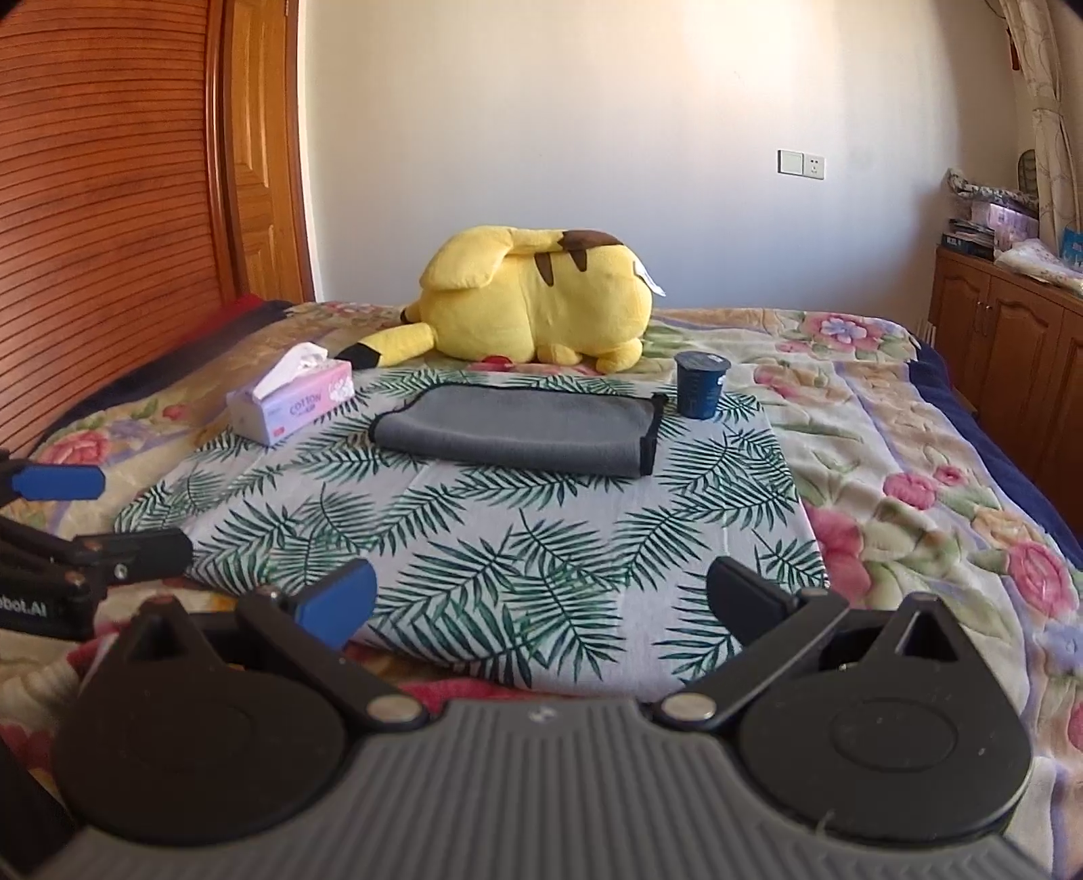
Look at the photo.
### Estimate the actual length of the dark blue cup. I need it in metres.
0.080

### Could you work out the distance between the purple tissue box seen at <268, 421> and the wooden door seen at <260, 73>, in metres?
1.752

